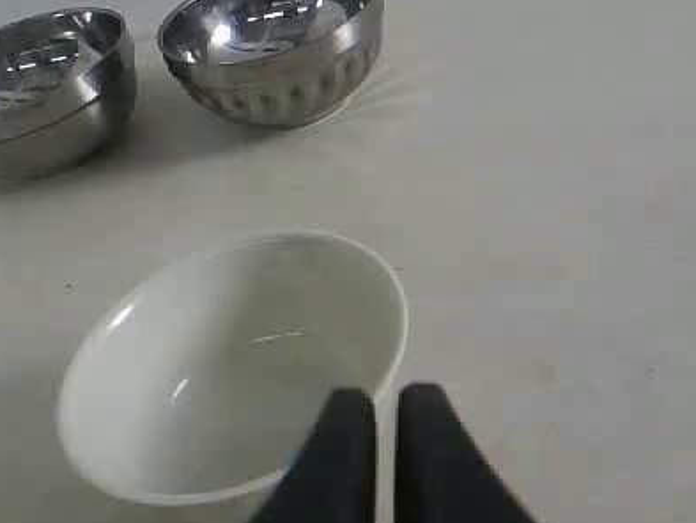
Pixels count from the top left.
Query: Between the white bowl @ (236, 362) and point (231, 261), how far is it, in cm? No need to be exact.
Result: The distance is about 4 cm.
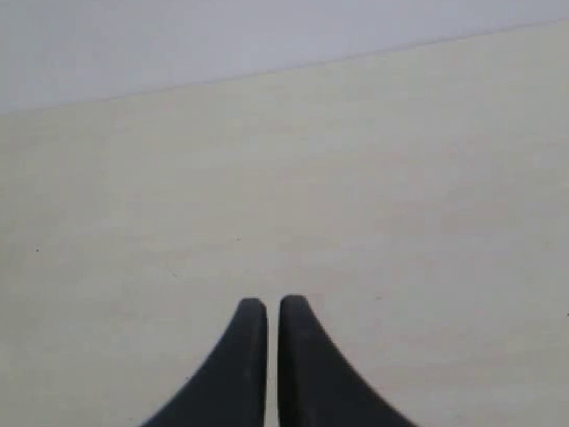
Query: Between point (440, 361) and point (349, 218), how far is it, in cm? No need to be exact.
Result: The distance is about 14 cm.
